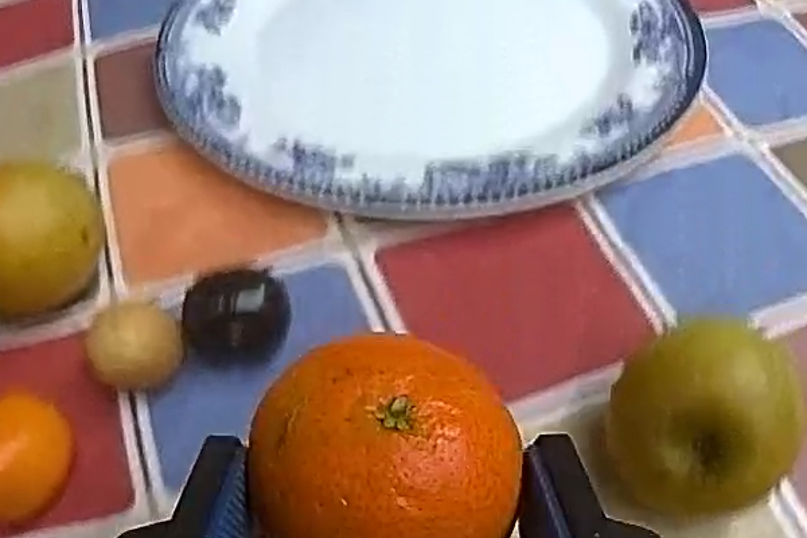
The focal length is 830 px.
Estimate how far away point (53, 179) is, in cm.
23.1
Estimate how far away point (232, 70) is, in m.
0.315
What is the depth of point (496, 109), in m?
0.300
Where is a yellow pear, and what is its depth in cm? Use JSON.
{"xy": [26, 238], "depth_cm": 22.0}
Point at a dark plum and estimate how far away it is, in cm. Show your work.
Location: (237, 312)
Edges: (180, 319), (292, 314)
Span in pixels = √((292 − 180)² + (319 − 314)²) = 112 px
Physical span ≈ 3.1 cm
Depth = focal length × physical span / span in pixels = 830 × 3.1 / 112 = 23.0 cm
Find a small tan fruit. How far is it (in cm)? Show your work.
Location: (133, 346)
Edges: (98, 311), (167, 381)
Span in pixels = √((167 − 98)² + (381 − 311)²) = 98 px
Physical span ≈ 2.7 cm
Depth = focal length × physical span / span in pixels = 830 × 2.7 / 98 = 22.9 cm
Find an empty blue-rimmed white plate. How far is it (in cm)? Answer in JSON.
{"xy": [429, 57], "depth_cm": 32.5}
